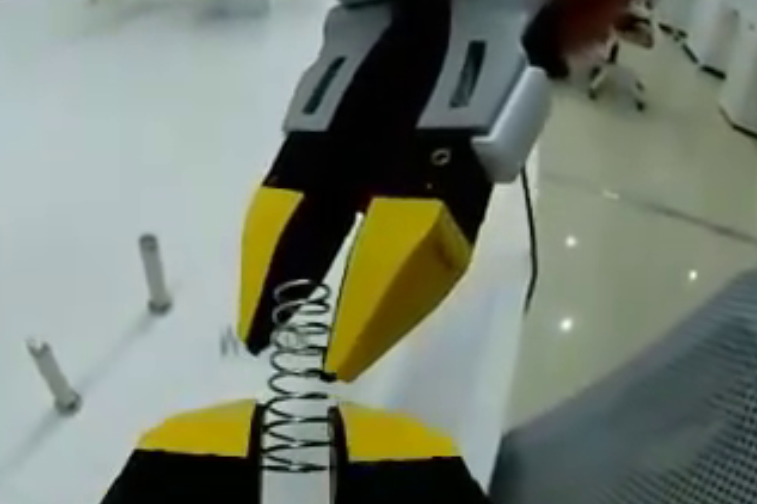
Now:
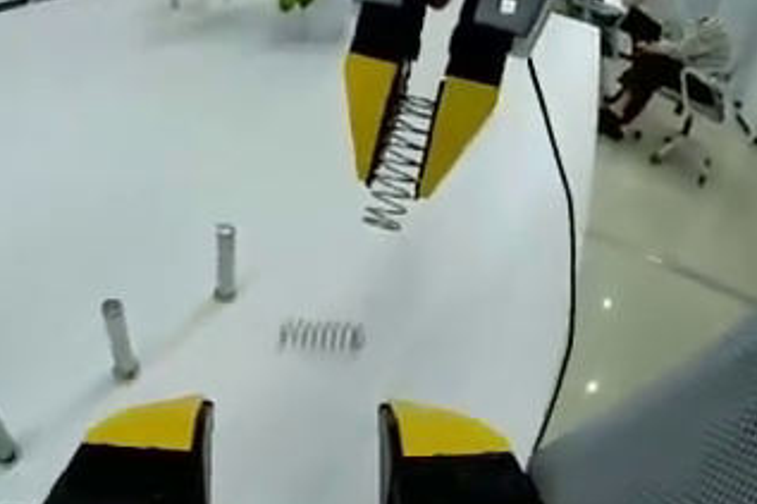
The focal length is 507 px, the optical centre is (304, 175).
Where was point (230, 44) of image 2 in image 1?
[152, 30]
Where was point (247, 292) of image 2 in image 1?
[178, 301]
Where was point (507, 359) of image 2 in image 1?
[466, 339]
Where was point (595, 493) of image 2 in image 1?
[572, 477]
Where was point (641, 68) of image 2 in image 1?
hidden
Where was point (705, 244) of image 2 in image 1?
[663, 176]
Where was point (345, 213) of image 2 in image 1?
hidden
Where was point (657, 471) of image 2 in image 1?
[637, 455]
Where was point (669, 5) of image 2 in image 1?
out of view
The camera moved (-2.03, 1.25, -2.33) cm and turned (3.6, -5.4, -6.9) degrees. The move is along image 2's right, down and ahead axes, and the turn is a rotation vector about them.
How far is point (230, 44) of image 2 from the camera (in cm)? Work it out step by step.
Same point in image 1: (152, 30)
Lens distortion: too large to triangulate
Estimated depth ≈ 83.6 cm
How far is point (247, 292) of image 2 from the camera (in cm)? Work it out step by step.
Same point in image 1: (178, 301)
Lens distortion: small
Corrected for the turn = (178, 301) rotated by (-3.6, 5.4, 6.9) degrees = (210, 319)
Shift in x = 210 − 247 = -37 px
Pixels from centre = 210 − 304 = -94 px
Depth = (focal length × move right − pixels from centre × move ahead) / shift = (507 × (-2.03) − (-94) × (-2.33)) / (-37) = (-1029.21 − 219.02) / (-37) = -1248.23 / (-37) = 33.7 cm
